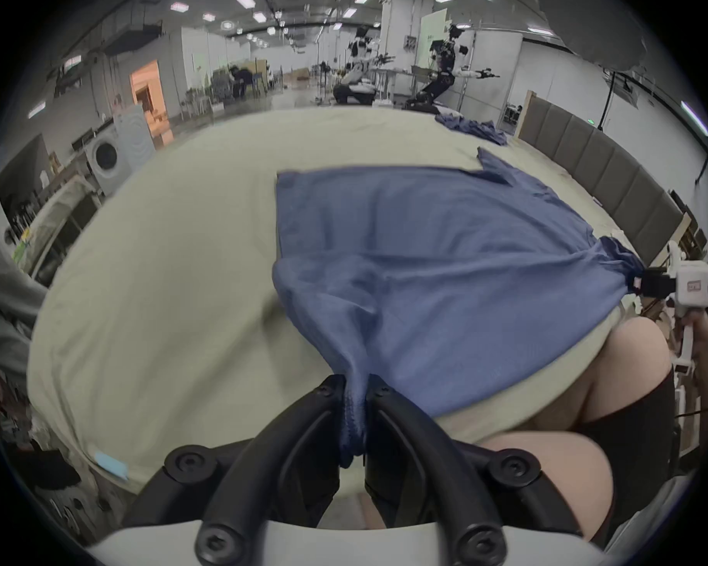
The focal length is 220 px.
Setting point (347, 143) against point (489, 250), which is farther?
point (347, 143)

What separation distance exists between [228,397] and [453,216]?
309 mm

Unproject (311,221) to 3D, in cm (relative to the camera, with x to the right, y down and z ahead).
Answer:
(-4.9, -7.1, 24.4)

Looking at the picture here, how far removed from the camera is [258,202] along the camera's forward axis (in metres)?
0.277

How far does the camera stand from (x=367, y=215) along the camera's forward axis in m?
0.251

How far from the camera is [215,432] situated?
0.372 ft

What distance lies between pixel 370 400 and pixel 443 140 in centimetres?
72.0

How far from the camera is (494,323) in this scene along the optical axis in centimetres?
16.8

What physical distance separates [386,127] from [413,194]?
45.3 centimetres

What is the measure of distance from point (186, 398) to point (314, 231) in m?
0.203

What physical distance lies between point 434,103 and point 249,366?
3151 millimetres

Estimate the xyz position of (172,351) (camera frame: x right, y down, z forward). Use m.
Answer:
(-0.160, 0.060, 0.144)

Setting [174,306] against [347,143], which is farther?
[347,143]

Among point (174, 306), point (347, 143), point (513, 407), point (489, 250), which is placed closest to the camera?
point (513, 407)

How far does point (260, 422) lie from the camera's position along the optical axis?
0.124m

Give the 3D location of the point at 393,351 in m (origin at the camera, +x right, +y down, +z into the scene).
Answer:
(0.028, 0.049, 0.150)

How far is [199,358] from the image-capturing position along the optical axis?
14.5 cm

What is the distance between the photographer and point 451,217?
0.841 feet

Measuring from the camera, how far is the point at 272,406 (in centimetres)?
13.2

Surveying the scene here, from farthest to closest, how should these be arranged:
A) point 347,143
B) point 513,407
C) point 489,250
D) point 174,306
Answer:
point 347,143
point 489,250
point 174,306
point 513,407

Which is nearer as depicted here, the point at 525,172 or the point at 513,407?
the point at 513,407

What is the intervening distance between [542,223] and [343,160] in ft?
1.246

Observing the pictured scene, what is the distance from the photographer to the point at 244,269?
0.204m
